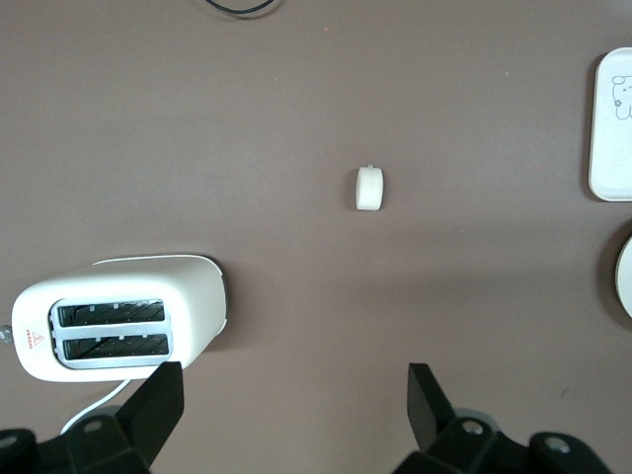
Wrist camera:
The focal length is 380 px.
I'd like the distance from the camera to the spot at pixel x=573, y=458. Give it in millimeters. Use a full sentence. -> Relative to the camera, the spot at pixel x=573, y=458 sits at a depth of 92 millimeters.
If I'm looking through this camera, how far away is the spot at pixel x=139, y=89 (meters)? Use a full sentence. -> The camera sees the spot at pixel x=139, y=89 at a depth of 0.578 meters.
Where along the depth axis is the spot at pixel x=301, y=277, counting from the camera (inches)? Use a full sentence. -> In this image, the depth of the spot at pixel x=301, y=277 is roughly 23.8 inches.
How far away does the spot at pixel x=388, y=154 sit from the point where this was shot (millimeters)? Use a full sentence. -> Seen from the camera, the spot at pixel x=388, y=154 lies at a depth of 584 millimeters.
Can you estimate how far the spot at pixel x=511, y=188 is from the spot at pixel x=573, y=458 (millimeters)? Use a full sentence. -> The spot at pixel x=573, y=458 and the spot at pixel x=511, y=188 sit about 563 millimeters from each other.
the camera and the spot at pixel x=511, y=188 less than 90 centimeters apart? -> yes
